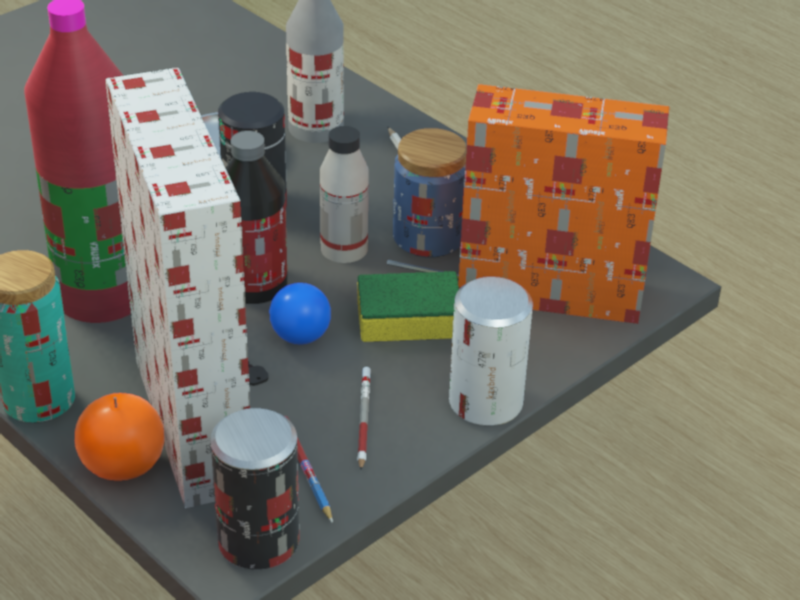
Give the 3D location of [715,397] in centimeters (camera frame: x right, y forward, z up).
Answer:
(51.1, 256.6, -15.8)

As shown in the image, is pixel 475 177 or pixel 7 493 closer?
pixel 475 177

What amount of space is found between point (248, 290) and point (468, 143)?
261mm

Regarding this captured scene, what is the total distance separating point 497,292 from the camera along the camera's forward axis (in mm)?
1351

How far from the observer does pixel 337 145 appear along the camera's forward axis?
4.924 feet

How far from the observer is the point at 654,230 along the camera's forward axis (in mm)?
2915

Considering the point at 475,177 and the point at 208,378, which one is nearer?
the point at 208,378

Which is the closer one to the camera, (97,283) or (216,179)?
(216,179)

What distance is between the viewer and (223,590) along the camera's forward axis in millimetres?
1248

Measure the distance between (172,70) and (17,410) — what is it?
333 millimetres

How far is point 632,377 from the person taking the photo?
2.599 meters

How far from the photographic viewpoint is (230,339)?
1.218 metres

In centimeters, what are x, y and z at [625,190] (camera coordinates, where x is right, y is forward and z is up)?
(20.2, 142.1, 9.8)

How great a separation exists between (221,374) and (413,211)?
37.7cm

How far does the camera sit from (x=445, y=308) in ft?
4.828

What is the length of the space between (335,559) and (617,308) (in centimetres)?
39.1

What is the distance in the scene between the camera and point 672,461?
2.450 m

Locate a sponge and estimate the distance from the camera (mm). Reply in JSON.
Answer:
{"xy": [407, 306], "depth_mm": 1473}
